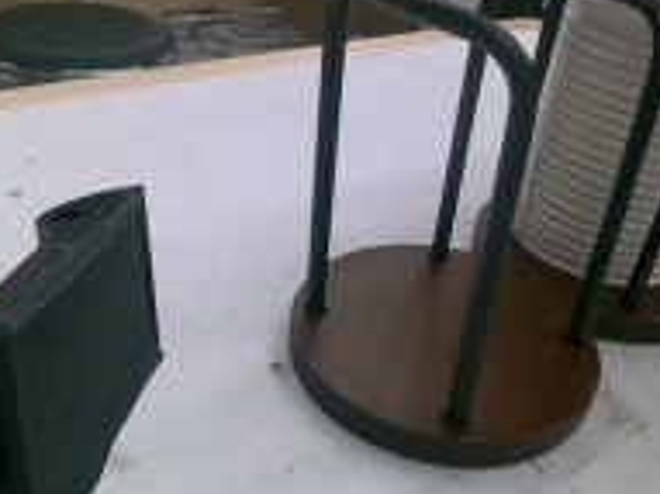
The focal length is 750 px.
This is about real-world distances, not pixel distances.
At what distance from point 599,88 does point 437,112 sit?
211 mm

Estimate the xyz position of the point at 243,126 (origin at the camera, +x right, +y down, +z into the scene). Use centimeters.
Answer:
(-4.8, -6.8, 42.2)

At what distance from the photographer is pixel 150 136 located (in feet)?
1.30

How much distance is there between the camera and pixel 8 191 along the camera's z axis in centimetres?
33.2

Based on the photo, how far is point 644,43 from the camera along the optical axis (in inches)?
9.91

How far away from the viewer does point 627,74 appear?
258mm

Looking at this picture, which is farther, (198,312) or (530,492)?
(198,312)

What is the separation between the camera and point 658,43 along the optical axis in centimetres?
21.0

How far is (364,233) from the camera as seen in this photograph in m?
0.34

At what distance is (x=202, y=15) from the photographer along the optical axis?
9.380ft

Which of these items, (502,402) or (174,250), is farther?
(174,250)

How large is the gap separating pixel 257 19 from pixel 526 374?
2.85 meters

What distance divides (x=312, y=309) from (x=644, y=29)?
150mm

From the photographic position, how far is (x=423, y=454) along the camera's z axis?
22.2 cm

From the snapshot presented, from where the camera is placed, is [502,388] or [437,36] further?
[437,36]

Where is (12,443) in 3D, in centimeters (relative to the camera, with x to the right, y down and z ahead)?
(-2.6, 1.6, 6.3)

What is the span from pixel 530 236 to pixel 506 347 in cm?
6.9

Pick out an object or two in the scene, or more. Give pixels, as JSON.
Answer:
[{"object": "holder", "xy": [444, 371]}]
